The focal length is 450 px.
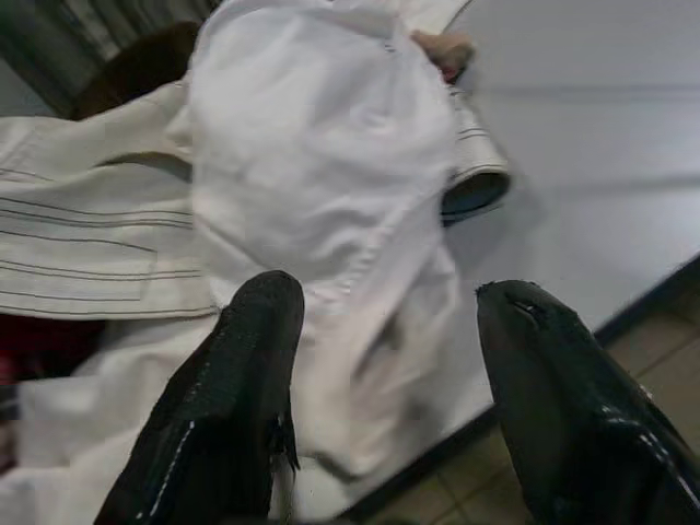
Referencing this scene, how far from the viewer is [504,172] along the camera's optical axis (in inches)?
8.46

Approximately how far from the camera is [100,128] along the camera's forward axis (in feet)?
0.997

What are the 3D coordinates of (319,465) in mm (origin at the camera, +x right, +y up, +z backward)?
(-13, -79, -174)

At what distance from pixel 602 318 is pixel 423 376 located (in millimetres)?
71

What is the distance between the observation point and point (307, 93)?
0.199 metres

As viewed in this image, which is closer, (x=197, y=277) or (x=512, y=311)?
(x=512, y=311)

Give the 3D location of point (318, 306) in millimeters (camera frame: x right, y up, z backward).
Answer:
(-13, -17, -174)

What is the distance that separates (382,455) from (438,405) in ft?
0.092

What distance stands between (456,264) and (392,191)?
2.15 inches

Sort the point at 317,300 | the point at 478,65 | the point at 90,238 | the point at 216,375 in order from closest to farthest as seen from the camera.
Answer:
the point at 216,375, the point at 317,300, the point at 90,238, the point at 478,65

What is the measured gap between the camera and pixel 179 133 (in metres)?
0.342

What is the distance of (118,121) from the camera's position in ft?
1.035

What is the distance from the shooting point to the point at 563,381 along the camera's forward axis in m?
0.064

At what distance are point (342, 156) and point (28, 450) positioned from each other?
18.9cm

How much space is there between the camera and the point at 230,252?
0.642 feet

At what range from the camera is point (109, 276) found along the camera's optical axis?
8.99 inches

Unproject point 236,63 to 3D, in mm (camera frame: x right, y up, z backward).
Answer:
(-58, 100, -222)

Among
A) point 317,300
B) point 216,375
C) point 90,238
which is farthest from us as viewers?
point 90,238

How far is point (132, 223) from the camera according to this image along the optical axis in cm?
26.1

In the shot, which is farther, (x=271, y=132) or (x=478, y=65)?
(x=478, y=65)

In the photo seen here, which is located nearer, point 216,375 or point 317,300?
point 216,375

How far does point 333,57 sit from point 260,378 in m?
0.199
